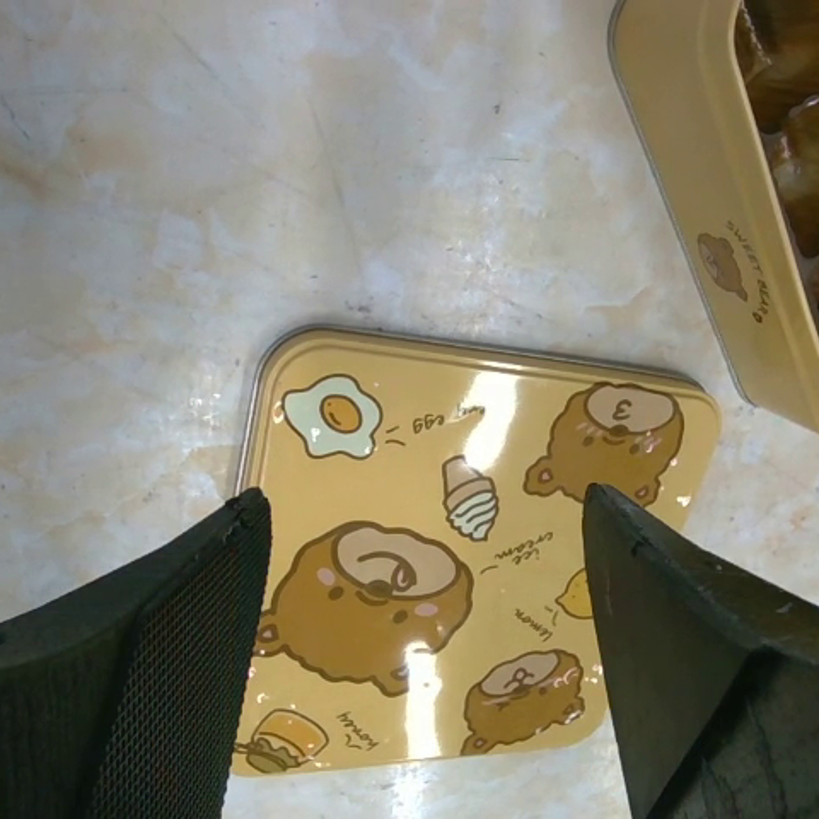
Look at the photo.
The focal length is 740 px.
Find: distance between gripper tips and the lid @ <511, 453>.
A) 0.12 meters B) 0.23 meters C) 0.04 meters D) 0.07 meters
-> A)
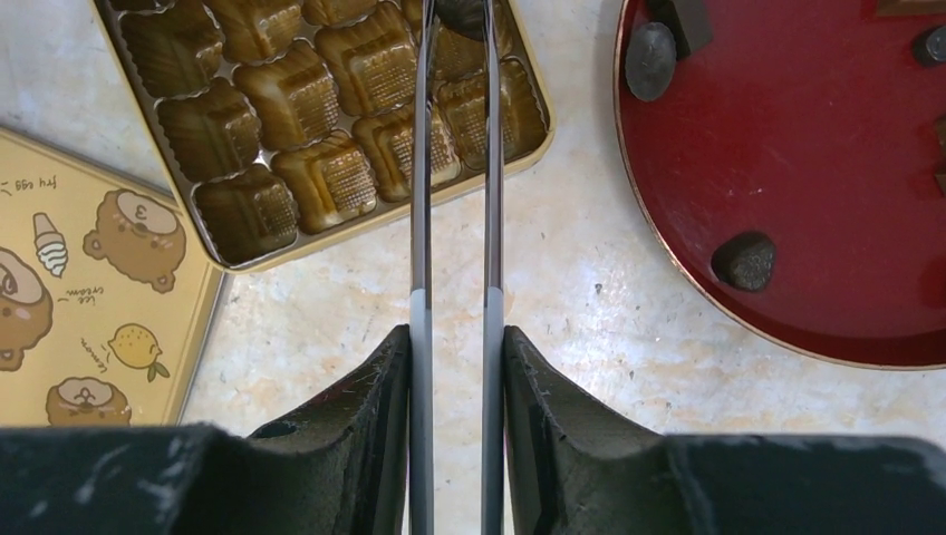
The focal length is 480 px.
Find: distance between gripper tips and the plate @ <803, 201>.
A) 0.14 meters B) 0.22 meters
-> B)
